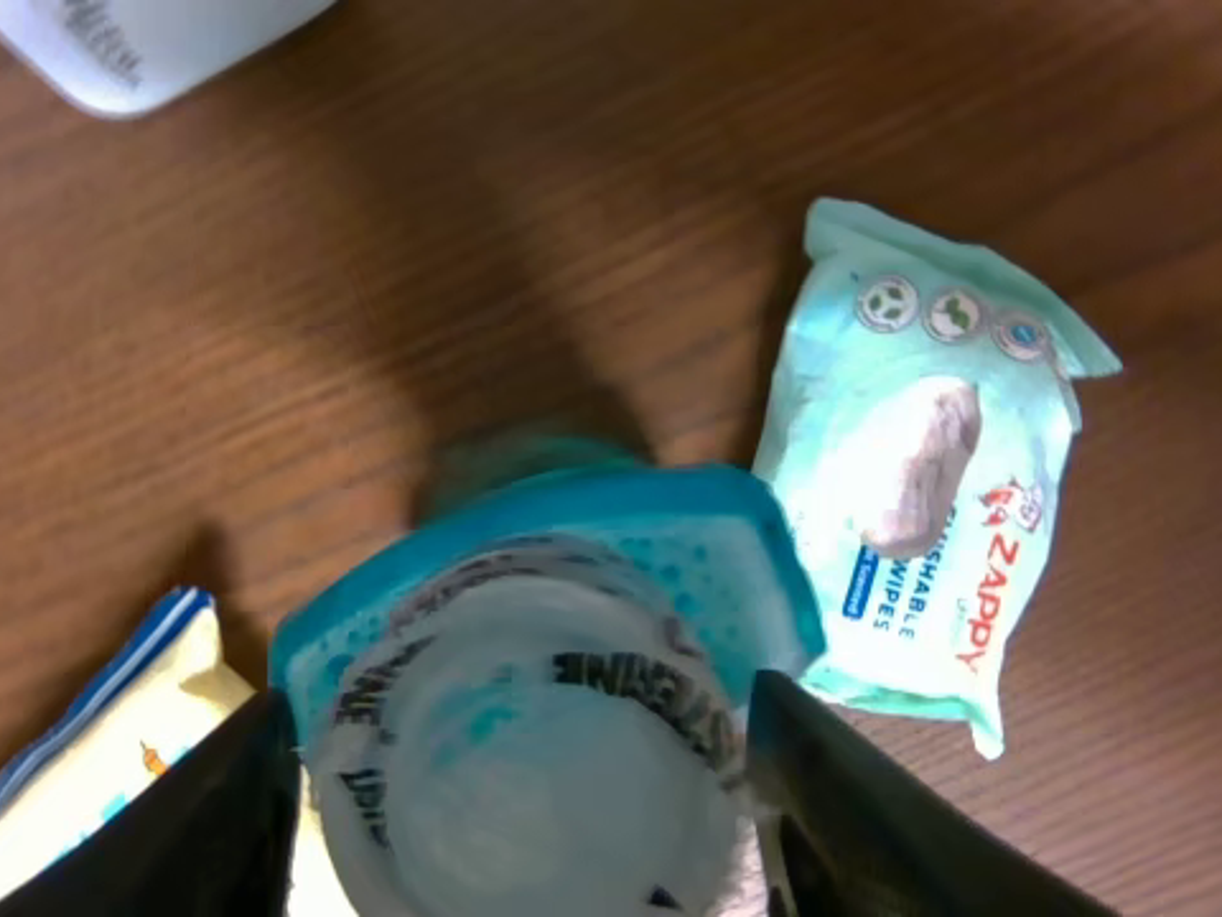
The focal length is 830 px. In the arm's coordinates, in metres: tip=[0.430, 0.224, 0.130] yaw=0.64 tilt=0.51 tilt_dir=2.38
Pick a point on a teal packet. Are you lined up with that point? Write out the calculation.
Teal packet: pixel (938, 347)
Where the gripper would land: (502, 757)
Gap right in the picture: about 0.092 m
Gap up in the picture: about 0.068 m
Picture right, in the arm's axes = (cos(yaw), sin(yaw)) = (cos(0.64), sin(0.64)) = (0.802, 0.597)
Picture up, in the arm's axes = (-sin(yaw), cos(yaw)) = (-0.597, 0.802)
Move = gap right * picture right + gap up * picture up = 0.092 * (0.802, 0.597) + 0.068 * (-0.597, 0.802) = (0.033, 0.109) m
Goal = tip + move = (0.430, 0.224) + (0.033, 0.109) = (0.463, 0.333) m
Distance to move = sqrt(0.033^2 + 0.109^2) = 0.114 m
Lined up (within 0.02 m)? 0.114 >= 0.02, so no
